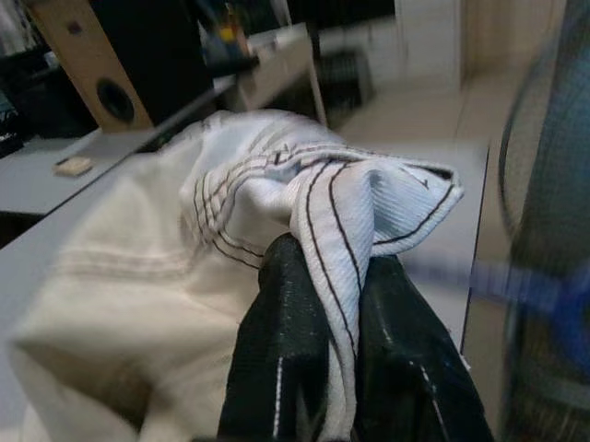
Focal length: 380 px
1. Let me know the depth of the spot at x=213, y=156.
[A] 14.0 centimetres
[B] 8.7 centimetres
A
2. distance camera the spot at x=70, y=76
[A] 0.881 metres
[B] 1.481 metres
A
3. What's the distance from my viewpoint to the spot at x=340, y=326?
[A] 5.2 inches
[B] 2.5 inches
B
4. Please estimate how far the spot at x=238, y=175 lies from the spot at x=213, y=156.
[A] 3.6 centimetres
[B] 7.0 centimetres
A
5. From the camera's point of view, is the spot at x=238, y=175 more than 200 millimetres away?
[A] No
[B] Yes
A
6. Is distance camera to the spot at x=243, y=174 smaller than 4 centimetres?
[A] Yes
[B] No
B
